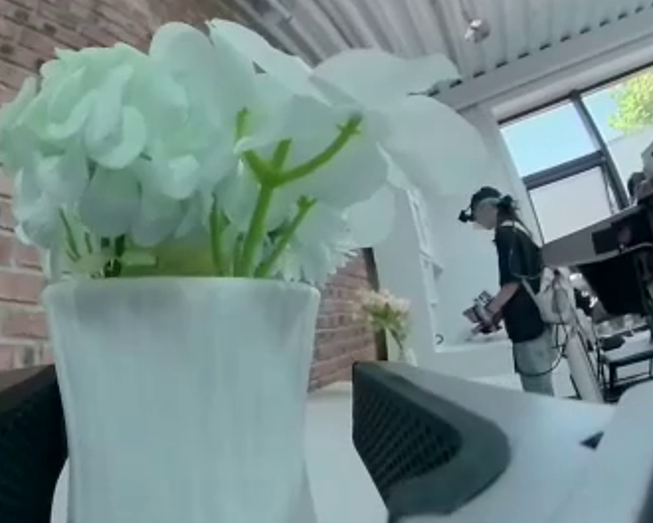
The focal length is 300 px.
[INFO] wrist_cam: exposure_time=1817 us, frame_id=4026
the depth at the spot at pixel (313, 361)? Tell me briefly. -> The depth of the spot at pixel (313, 361) is 1093 millimeters.
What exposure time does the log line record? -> The log line records an exposure time of 1817 us.
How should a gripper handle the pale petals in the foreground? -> Gently, without squeezing or tugging them
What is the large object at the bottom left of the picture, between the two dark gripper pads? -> It is a white vase.
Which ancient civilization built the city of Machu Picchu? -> The Inca
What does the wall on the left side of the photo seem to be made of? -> Red-brown bricks
